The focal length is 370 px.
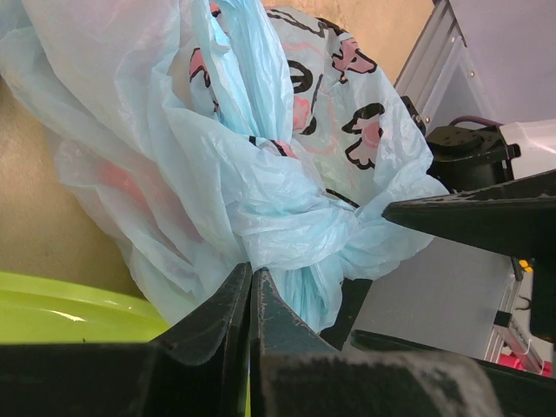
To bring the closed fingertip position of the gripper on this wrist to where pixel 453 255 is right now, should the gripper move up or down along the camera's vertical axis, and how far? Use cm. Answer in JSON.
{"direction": "down", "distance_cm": 5.1}

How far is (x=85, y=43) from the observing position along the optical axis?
15.9 cm

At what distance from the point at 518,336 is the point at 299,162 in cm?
83.3

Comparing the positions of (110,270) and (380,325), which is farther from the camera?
(380,325)

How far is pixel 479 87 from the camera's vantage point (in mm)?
638

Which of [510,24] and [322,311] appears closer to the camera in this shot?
[322,311]

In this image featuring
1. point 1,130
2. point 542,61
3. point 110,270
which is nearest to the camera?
point 1,130

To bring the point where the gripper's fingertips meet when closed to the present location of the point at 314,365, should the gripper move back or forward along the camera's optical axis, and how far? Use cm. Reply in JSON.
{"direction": "back", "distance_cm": 11.6}

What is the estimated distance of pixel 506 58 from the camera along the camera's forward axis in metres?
0.59

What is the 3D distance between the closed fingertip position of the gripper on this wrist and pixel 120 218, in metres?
0.08

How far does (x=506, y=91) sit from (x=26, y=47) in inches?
27.47

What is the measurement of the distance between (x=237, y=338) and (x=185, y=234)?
7.5 centimetres

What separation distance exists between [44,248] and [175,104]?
16.6 cm

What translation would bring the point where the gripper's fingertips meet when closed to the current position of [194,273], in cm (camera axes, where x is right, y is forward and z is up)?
(-2.8, 1.9, -0.3)

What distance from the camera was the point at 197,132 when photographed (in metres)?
0.13

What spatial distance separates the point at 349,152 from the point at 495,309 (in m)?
0.67

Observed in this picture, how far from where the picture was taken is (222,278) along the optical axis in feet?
0.50

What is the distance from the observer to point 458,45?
0.59m

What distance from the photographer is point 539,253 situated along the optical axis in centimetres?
17.3

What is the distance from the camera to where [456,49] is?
58.4 cm

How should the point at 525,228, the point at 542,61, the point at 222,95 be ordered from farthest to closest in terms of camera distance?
the point at 542,61, the point at 525,228, the point at 222,95

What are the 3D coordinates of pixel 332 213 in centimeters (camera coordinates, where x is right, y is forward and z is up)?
(2.2, 15.2, -0.2)

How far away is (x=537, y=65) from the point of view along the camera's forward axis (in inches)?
22.82

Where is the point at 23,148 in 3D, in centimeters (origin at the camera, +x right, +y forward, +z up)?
(-16.1, 23.2, 3.8)

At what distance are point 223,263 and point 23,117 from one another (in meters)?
0.18

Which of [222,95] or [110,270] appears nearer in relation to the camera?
[222,95]

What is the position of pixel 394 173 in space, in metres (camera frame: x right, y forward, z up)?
(0.065, 0.208, 0.019)
